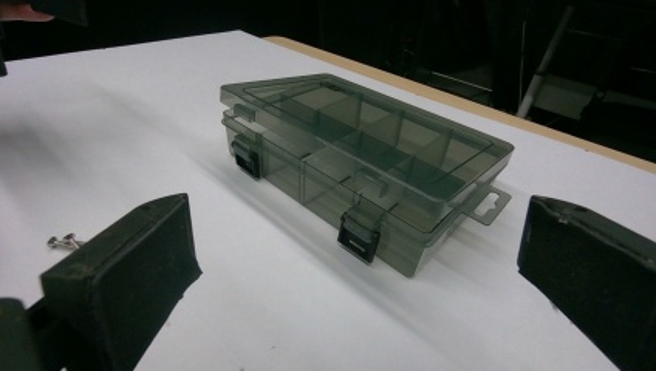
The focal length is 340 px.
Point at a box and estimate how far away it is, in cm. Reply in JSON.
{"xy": [364, 166], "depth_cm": 19.5}
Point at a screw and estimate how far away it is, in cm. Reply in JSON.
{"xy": [64, 240], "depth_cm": 20.9}
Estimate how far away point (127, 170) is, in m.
0.274
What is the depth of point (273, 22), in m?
1.229
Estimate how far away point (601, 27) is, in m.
1.246
